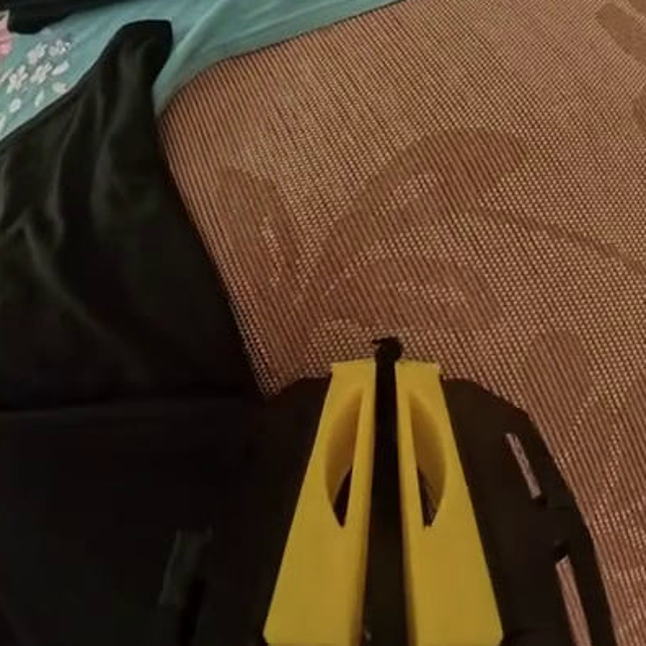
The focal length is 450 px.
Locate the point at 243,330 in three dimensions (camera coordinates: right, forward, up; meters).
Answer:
(-0.034, 0.194, -0.003)

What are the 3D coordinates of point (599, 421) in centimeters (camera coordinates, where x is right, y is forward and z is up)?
(11.0, 15.7, -3.8)

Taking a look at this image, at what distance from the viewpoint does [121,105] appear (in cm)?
21.3

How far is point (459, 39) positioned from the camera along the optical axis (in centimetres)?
19.9

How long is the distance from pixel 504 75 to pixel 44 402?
10.53 inches

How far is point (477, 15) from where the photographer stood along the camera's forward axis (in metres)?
0.200

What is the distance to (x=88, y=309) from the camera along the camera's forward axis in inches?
7.71

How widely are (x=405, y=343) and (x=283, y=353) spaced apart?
0.165ft

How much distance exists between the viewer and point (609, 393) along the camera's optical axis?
15.9cm

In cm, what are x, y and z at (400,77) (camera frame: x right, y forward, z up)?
(3.4, 20.2, 11.8)

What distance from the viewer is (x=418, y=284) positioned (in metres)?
0.183

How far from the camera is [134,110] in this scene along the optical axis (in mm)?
211

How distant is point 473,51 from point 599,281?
0.127 metres

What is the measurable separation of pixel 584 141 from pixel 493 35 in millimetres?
72

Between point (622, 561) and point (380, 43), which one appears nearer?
point (622, 561)

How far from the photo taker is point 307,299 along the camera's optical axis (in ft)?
0.628

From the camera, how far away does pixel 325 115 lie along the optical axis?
205 millimetres

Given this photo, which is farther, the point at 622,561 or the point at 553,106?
the point at 553,106

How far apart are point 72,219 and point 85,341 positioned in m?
0.063

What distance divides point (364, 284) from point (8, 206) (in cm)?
20.6
